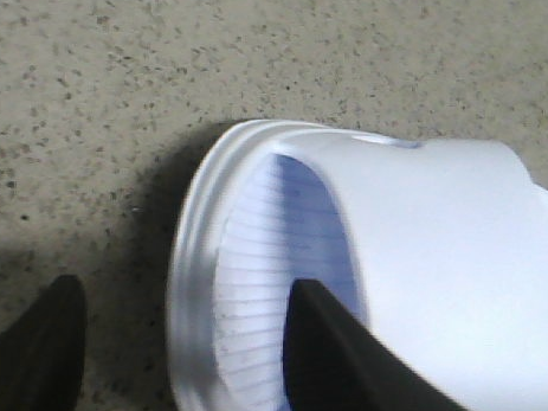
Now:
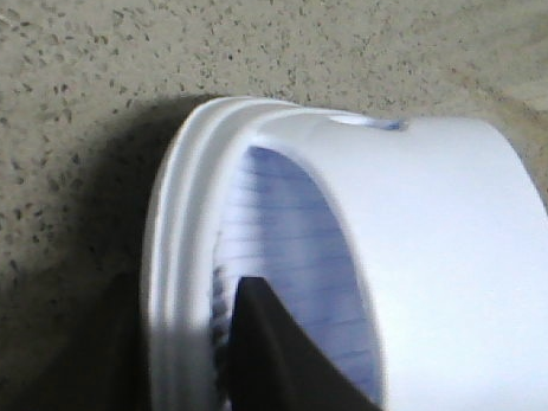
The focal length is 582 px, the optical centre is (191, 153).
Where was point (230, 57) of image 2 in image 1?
[287, 87]
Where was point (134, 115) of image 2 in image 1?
[204, 129]
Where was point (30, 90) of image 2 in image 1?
[127, 106]
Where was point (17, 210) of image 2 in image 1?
[112, 192]
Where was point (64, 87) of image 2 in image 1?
[152, 104]
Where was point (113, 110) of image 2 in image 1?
[188, 124]
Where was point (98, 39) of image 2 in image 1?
[180, 70]
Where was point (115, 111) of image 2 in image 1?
[189, 125]
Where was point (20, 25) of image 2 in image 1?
[123, 58]
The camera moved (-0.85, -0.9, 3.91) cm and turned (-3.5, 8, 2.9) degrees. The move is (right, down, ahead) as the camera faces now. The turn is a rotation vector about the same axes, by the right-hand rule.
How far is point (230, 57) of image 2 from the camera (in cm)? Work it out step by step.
In image 1: (287, 87)
Lens distortion: small
With the camera's turn undone = (287, 87) rotated by (3.5, -8, -2.9) degrees = (201, 49)
Parallax in x = 201 − 230 = -29 px
Pixels from centre = 201 − 191 = 10 px
Depth = (focal length × move right − pixels from centre × move ahead) ÷ parallax = (582 × (-0.85) − 10 × 3.91) ÷ (-29) = (-494.7 − 39.1) ÷ (-29) = -533.8 ÷ (-29) = 18.4 cm
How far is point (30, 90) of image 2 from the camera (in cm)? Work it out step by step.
In image 1: (127, 106)
Lens distortion: small
With the camera's turn undone = (127, 106) rotated by (3.5, -8, -2.9) degrees = (39, 74)
Parallax in y = 74 − 90 = -16 px
Pixels from centre = 74 − 153 = -79 px
Depth = (focal length × move down − pixels from centre × move ahead) ÷ parallax = (582 × (-0.9) − (-79) × 3.91) ÷ (-16) = (-523.8 − (-308.89)) ÷ (-16) = -214.91 ÷ (-16) = 13.4 cm
